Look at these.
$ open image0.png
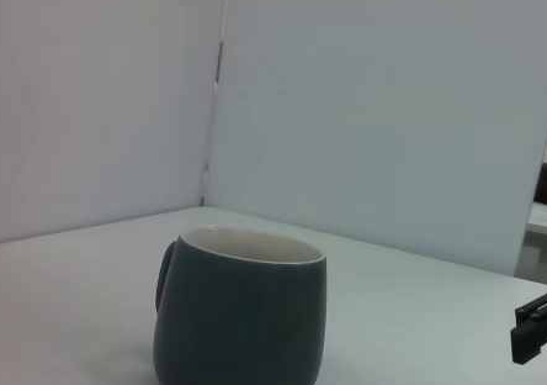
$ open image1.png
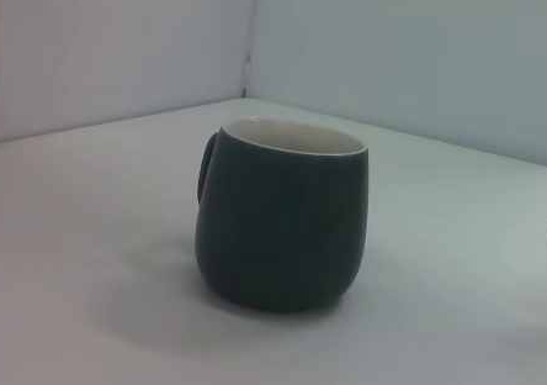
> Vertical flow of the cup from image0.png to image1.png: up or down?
up
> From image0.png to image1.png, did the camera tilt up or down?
down
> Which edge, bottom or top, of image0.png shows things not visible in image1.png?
top
